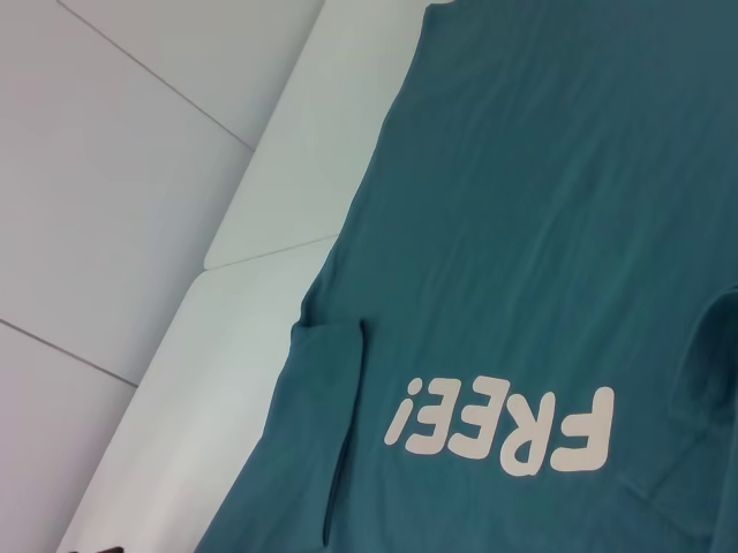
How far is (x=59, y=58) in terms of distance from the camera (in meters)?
0.900

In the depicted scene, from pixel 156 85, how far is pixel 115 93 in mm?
60

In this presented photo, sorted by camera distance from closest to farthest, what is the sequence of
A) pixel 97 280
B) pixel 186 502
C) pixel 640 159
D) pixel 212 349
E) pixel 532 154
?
1. pixel 640 159
2. pixel 532 154
3. pixel 186 502
4. pixel 212 349
5. pixel 97 280

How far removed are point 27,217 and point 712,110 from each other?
2.497 ft

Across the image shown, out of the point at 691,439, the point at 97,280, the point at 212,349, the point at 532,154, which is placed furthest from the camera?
the point at 97,280

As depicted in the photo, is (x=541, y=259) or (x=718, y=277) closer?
(x=718, y=277)

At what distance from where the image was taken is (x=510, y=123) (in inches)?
23.17

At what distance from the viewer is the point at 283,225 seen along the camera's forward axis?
2.716 feet

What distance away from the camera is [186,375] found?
0.806 meters

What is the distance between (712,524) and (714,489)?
16mm

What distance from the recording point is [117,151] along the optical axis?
3.080ft

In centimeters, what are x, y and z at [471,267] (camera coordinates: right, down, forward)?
(7.2, -0.9, 52.4)

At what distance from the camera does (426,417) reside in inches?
18.74

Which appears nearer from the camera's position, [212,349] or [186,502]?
[186,502]

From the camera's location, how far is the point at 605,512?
0.348 meters

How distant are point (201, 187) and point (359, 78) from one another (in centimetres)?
28.8

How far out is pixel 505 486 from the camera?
399 millimetres

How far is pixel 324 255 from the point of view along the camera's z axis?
0.711m

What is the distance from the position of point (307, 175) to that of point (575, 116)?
400 millimetres

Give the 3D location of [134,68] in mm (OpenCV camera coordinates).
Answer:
(-330, -289, 963)

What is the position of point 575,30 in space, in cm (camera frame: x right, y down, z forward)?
(16.7, -20.8, 58.8)

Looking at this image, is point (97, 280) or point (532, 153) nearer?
point (532, 153)

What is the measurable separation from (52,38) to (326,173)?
407 mm
